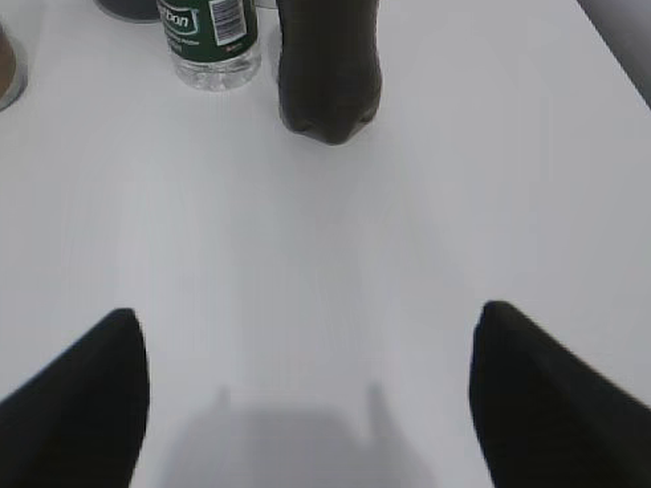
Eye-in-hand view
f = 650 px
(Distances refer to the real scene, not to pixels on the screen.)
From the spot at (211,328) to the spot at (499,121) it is 0.219 meters.
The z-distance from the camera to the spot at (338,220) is 0.367 meters.
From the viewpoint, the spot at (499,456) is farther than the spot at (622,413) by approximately 0.027 meters.
